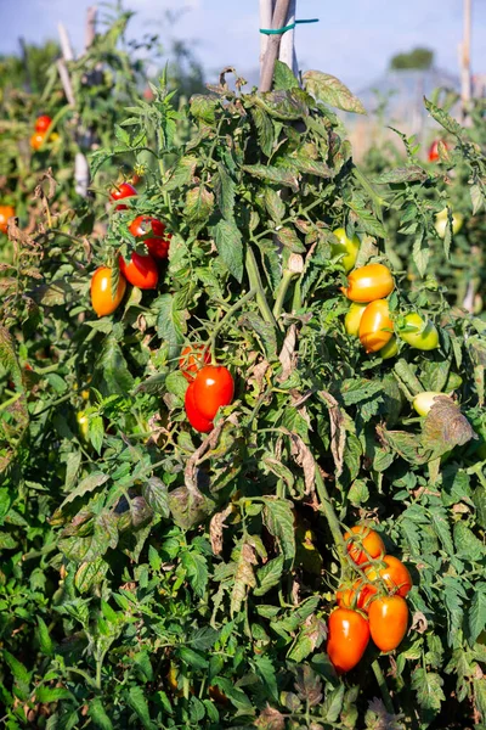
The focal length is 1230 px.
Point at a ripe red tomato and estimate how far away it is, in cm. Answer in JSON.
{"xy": [346, 638], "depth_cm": 132.7}
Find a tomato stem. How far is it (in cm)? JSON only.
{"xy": [331, 518], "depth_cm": 137.9}
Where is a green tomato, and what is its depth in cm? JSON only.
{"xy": [345, 248], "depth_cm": 148.8}
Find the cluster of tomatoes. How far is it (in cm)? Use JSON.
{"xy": [368, 601], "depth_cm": 135.2}
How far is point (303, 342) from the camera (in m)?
1.366
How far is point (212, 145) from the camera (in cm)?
136.6
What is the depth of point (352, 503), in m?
1.430
